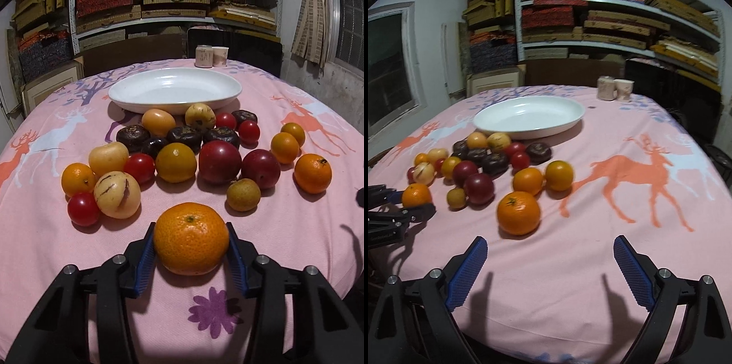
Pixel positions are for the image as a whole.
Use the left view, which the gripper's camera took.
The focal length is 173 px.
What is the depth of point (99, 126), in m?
0.24
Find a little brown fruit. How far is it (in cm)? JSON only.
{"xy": [243, 194], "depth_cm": 13.4}
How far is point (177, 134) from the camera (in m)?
0.18
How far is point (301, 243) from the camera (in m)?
0.12
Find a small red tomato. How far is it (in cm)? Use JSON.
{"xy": [83, 208], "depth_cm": 11.7}
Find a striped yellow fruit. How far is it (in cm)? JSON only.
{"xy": [116, 194], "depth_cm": 11.8}
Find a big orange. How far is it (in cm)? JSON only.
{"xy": [191, 238], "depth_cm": 8.7}
